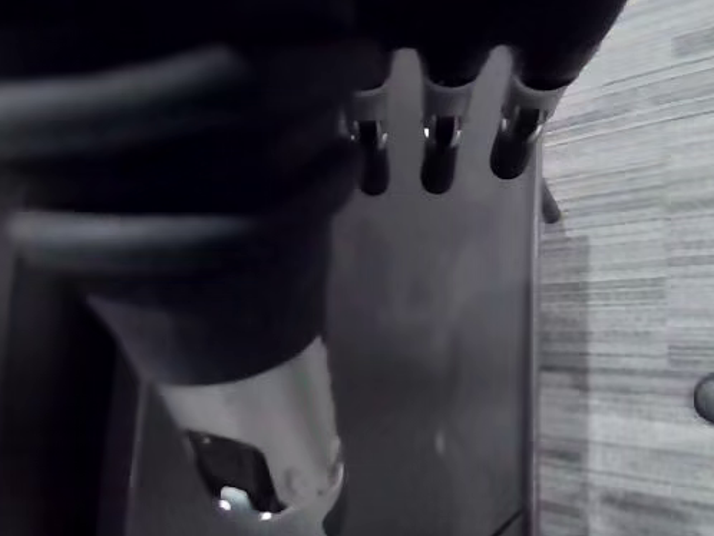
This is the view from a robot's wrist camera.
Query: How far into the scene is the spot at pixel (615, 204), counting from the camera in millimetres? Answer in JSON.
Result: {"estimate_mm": 650}
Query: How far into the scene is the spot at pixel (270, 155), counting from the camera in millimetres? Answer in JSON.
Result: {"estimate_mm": 52}
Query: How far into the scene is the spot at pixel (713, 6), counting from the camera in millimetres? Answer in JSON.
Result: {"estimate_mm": 630}
